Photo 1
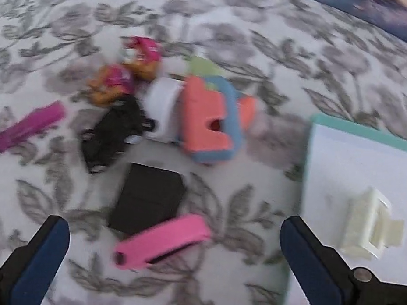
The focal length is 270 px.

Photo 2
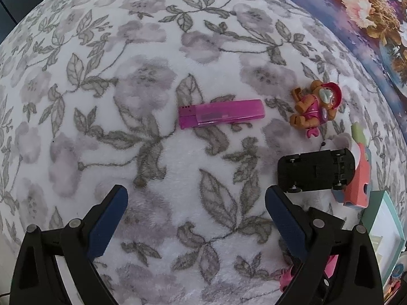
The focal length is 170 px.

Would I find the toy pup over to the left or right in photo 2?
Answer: Right.
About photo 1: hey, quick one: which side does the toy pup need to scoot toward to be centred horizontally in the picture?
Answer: Right.
